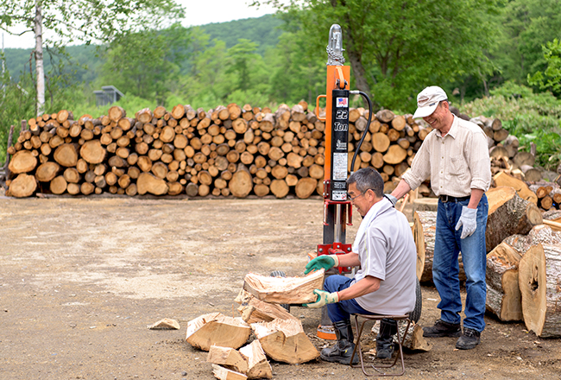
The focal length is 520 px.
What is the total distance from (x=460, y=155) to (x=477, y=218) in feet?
1.53

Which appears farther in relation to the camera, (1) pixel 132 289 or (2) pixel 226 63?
(2) pixel 226 63

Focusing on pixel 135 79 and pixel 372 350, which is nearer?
pixel 372 350

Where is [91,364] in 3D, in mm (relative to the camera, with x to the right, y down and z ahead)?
(-1175, 1083, 3254)

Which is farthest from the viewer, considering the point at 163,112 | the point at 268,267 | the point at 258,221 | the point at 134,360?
the point at 163,112

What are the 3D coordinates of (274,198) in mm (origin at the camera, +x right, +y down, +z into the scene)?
(-125, 182, 11602)

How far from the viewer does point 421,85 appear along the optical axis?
1984cm

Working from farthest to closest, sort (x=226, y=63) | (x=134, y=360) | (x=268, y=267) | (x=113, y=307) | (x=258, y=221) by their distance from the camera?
1. (x=226, y=63)
2. (x=258, y=221)
3. (x=268, y=267)
4. (x=113, y=307)
5. (x=134, y=360)

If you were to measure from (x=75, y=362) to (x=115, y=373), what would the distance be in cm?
34

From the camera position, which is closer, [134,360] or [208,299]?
[134,360]

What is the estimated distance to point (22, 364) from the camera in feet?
10.6

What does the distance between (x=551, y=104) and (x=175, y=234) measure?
1573 cm

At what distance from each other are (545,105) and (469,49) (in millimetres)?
3430

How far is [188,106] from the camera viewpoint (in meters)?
11.5

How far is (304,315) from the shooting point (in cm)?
444

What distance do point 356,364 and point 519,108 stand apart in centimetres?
1739

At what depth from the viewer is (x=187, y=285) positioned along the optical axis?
518cm

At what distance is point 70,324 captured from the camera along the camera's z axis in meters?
4.00

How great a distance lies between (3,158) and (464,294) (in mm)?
13503

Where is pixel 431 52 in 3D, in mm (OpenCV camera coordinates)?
(5641, -5126, 19453)

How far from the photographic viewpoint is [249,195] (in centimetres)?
1169

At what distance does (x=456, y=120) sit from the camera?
12.5ft

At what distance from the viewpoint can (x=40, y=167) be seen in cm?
1159
